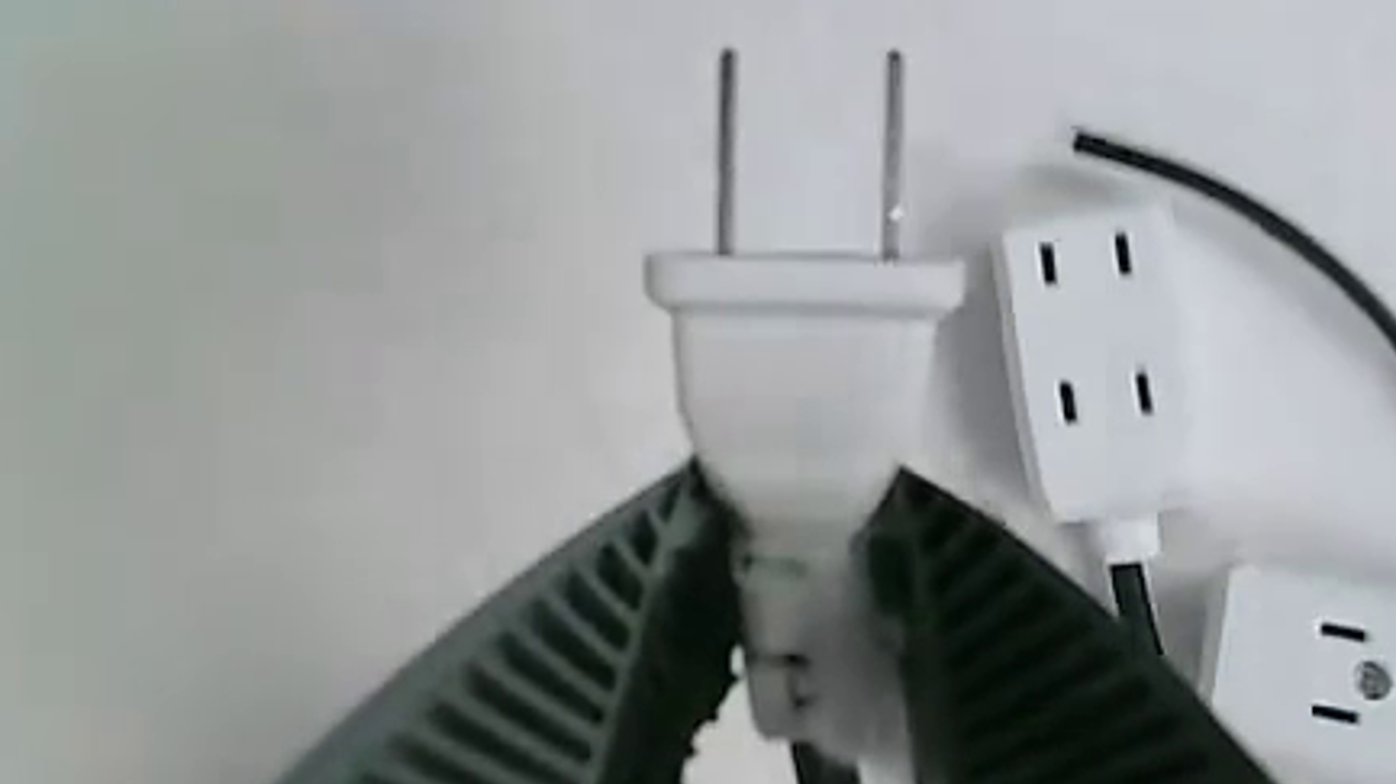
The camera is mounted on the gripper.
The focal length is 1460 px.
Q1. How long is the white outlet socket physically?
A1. 53 mm

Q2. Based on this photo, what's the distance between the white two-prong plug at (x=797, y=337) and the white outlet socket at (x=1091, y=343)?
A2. 137 mm

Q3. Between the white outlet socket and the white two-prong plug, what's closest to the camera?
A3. the white two-prong plug

